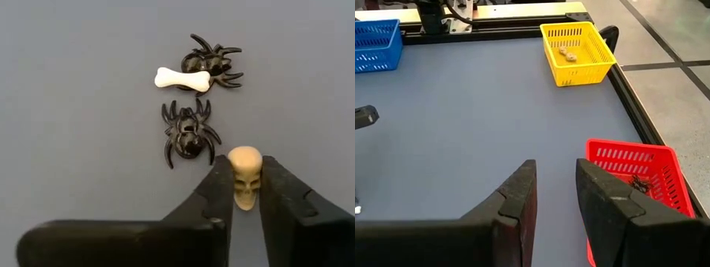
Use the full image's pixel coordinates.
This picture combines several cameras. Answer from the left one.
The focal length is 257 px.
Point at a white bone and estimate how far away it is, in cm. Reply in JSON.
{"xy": [183, 78], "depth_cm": 11.5}
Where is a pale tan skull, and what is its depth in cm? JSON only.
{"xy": [245, 174], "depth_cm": 9.6}
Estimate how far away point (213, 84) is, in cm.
11.8
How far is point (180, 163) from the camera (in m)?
0.11
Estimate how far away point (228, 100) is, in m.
0.12
